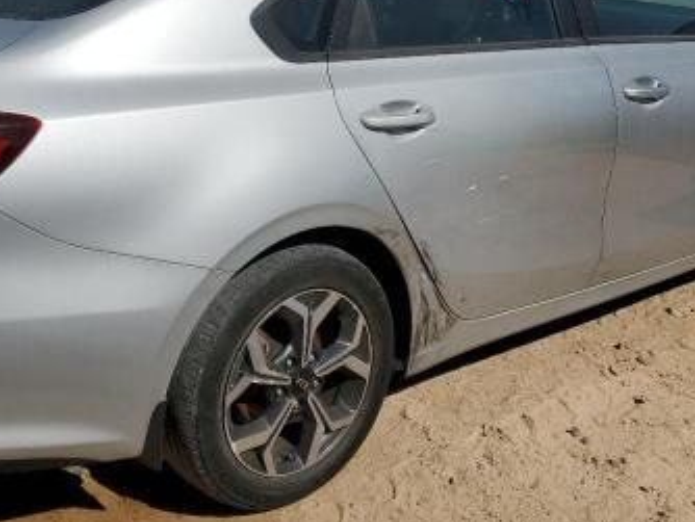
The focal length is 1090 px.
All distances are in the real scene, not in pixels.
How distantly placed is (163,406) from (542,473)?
1.25m

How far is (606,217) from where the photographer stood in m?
3.63

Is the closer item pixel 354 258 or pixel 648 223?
pixel 354 258

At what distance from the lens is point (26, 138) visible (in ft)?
7.57

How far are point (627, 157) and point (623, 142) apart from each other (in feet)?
0.20

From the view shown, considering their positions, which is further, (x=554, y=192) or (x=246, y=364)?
(x=554, y=192)

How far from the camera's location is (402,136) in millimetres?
2956

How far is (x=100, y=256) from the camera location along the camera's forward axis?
241 centimetres

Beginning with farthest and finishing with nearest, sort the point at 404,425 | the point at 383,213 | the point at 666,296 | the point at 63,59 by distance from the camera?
the point at 666,296
the point at 404,425
the point at 383,213
the point at 63,59

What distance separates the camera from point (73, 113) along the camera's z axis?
2375 mm

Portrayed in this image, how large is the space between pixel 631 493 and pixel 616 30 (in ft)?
4.99

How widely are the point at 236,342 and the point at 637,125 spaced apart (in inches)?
65.4

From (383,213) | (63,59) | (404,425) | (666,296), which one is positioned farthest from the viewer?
(666,296)

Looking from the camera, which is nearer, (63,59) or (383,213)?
(63,59)

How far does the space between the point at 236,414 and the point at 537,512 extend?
35.5 inches

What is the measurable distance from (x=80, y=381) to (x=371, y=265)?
3.06 ft

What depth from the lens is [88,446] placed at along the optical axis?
8.42ft

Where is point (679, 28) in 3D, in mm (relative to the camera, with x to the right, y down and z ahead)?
(1205, -847, 3975)

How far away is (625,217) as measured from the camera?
3.71 m

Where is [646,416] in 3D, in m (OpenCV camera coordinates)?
(0.97, 0.50, 3.67)

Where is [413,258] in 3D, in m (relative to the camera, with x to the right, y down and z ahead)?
(0.18, -0.01, 3.08)

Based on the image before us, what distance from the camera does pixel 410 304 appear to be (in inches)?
124

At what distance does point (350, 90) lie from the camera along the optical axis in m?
2.87
